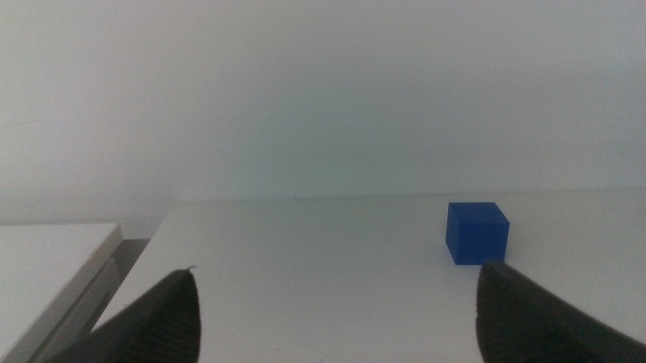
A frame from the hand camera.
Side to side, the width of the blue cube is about 60 millimetres.
